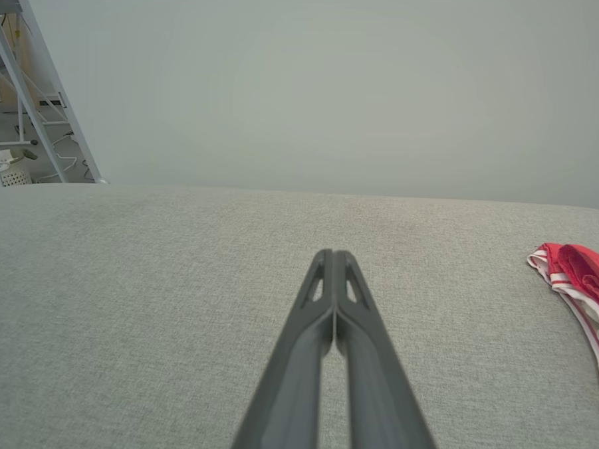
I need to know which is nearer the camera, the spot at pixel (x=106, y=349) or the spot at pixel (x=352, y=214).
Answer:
Should be the spot at pixel (x=106, y=349).
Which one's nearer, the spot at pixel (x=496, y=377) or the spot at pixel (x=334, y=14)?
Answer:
I'd say the spot at pixel (x=496, y=377).
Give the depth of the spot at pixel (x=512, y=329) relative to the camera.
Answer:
0.236 meters, roughly.
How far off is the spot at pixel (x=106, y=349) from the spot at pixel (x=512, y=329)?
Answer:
Looks like 0.309 meters.
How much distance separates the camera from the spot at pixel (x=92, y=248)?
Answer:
Estimated at 0.365 meters.
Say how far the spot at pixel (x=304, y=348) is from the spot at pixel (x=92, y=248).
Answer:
I'd say 0.372 meters.
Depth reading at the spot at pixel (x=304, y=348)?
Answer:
It's 0.069 meters away.
